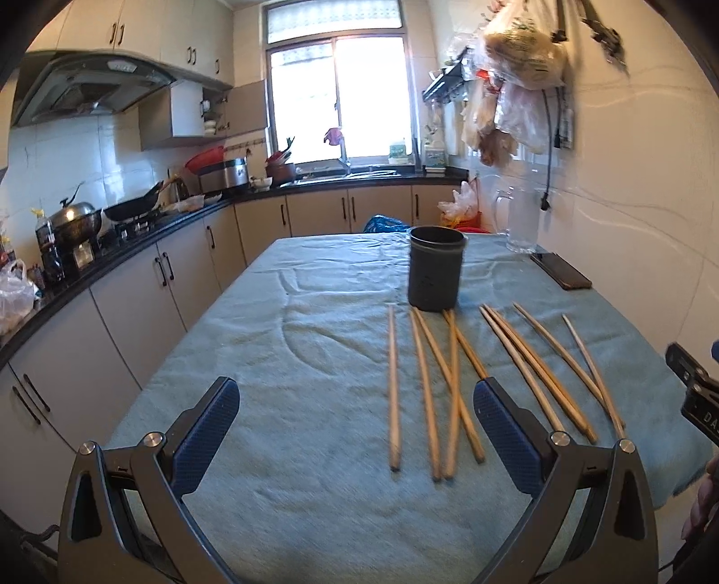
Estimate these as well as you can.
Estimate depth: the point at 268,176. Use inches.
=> 71.0 in
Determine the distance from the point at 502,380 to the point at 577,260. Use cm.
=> 59.5 cm
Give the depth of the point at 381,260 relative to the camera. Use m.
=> 0.551 m
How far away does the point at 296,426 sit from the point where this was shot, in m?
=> 0.216 m
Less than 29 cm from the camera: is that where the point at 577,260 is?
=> No
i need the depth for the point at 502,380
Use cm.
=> 24.8 cm
